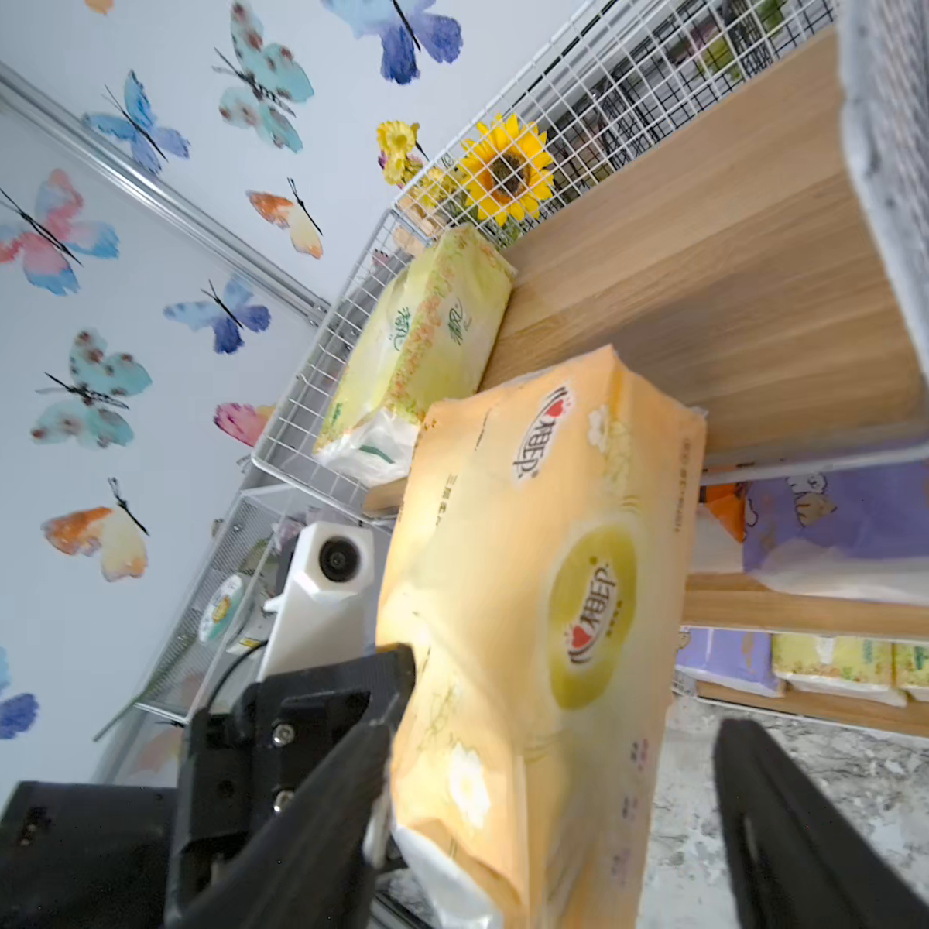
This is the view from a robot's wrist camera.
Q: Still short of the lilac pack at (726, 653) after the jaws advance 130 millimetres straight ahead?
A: yes
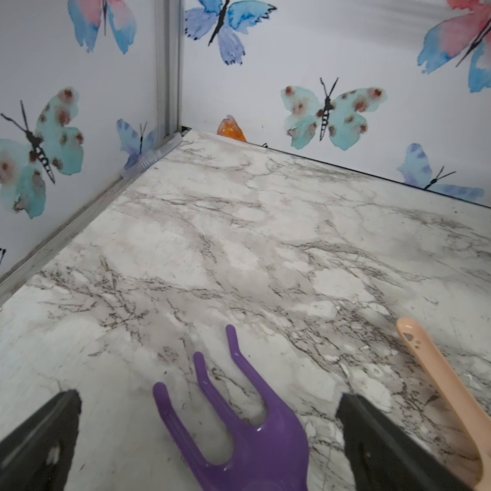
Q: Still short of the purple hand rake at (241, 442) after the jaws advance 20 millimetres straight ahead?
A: yes
